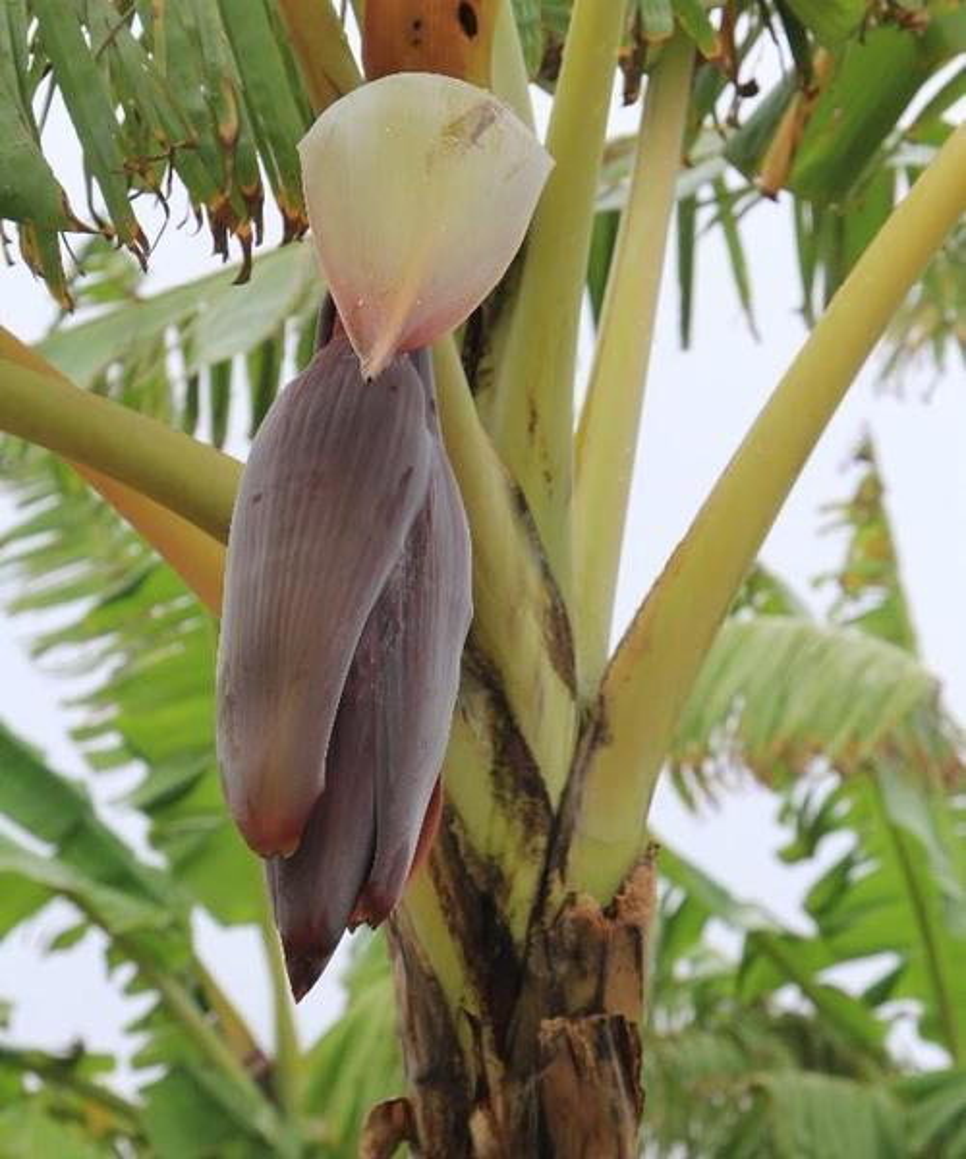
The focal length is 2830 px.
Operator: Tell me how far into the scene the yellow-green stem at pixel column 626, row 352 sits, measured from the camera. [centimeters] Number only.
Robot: 208.1
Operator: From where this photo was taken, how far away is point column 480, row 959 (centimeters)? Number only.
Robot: 180.2
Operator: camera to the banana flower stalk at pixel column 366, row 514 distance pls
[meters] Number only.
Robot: 1.388
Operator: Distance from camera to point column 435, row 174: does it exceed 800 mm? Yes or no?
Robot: yes
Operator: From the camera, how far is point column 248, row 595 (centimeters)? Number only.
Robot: 135.0
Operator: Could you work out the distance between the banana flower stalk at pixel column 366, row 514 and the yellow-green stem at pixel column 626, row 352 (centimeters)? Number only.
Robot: 72.5
